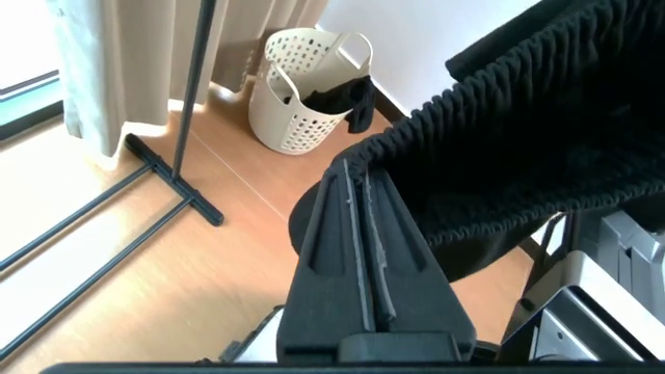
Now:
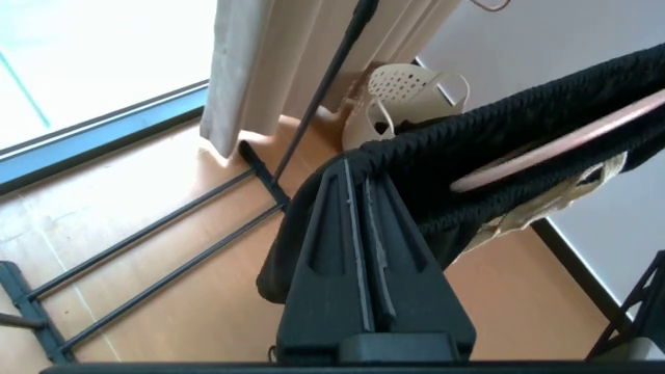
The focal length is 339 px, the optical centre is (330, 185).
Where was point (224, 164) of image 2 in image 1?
[110, 164]
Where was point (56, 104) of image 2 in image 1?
out of view
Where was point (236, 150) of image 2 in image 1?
[122, 145]
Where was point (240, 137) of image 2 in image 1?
[124, 130]
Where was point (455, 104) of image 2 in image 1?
[360, 66]
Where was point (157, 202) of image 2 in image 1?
[21, 222]
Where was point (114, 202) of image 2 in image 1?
out of view
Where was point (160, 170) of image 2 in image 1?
[20, 183]
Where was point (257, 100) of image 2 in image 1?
[133, 80]
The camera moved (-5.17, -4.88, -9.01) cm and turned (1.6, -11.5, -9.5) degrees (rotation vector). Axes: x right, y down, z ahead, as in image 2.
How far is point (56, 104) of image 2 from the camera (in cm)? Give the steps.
In image 1: out of view, so can't triangulate
Depth ≈ 102.4 cm
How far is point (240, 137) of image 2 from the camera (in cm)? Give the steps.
In image 1: (124, 130)
Lens distortion: small
Corrected for the turn = (124, 130) rotated by (-1.6, 11.5, 9.5) degrees = (218, 119)
Parallax in x = 218 − 240 = -22 px
Pixels from centre = 218 − 330 = -112 px
Depth = (focal length × move right − pixels from centre × move ahead) / parallax = (339 × (-5.17) − (-112) × (-9.01)) / (-22) = (-1752.63 − 1009.12) / (-22) = -2761.75 / (-22) = 125.5 cm
